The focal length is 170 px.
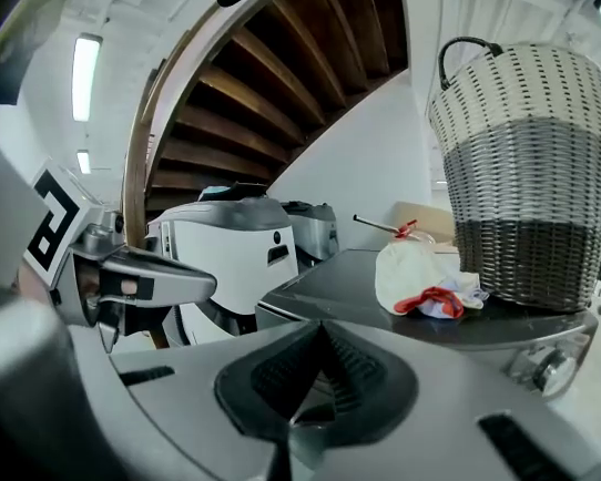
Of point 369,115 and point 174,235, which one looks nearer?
point 174,235

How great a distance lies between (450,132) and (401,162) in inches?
53.95

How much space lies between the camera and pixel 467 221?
9.11 inches

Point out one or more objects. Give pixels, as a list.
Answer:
- chrome knob (550,370)

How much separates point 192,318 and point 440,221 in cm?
173.1

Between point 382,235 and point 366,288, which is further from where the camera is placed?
point 382,235

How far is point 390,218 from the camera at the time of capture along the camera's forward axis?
4.723 feet

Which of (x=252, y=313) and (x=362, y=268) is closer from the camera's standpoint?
(x=362, y=268)

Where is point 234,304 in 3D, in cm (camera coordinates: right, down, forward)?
(-22.0, 20.9, 52.2)

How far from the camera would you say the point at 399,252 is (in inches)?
14.94

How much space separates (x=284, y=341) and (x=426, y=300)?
0.693 feet

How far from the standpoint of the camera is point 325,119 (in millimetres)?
1473

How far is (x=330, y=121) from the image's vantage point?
1460 millimetres

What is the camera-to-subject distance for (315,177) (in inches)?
65.84

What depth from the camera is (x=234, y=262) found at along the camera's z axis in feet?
1.73

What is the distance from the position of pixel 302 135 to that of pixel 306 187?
55.1 cm

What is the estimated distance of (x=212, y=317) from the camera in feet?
1.67

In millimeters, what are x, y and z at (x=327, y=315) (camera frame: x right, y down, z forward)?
(38, 109, 227)
